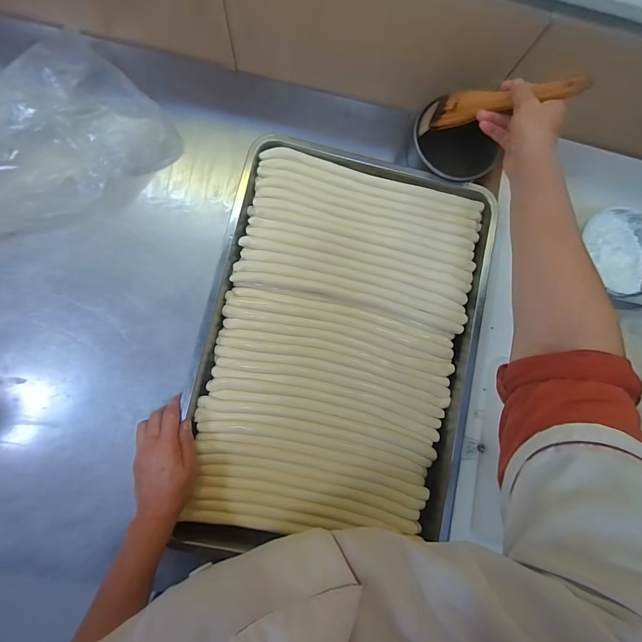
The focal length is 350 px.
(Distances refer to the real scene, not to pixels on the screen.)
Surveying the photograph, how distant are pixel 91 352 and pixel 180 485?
250 millimetres

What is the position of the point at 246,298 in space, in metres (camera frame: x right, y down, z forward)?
(-0.111, -0.033, 0.516)

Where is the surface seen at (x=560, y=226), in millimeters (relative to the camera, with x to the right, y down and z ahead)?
(230, -91, 330)

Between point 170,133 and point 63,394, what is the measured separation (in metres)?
0.424

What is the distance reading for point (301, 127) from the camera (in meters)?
0.614

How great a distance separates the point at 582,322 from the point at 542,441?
0.388 feet

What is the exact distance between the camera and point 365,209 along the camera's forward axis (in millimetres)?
530

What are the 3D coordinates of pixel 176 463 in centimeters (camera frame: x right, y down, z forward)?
(-17.7, 17.5, 42.8)

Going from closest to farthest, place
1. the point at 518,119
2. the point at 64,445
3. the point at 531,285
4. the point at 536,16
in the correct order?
the point at 531,285 < the point at 518,119 < the point at 536,16 < the point at 64,445

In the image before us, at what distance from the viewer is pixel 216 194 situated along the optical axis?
55.4 centimetres

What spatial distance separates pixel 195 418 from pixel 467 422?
0.399 m

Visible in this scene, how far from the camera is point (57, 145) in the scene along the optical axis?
0.484m

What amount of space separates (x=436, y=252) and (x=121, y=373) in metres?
0.508

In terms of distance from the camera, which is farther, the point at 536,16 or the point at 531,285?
the point at 536,16

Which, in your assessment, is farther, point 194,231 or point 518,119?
point 194,231

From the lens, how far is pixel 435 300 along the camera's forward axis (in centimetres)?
53.1

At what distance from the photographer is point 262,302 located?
521mm

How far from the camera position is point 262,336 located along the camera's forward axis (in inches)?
20.57

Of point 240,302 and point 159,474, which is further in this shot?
point 240,302

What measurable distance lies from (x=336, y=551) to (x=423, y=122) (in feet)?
1.826

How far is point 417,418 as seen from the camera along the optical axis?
52.7 cm

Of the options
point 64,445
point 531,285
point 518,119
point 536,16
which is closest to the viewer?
point 531,285

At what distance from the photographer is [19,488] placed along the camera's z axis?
494 mm
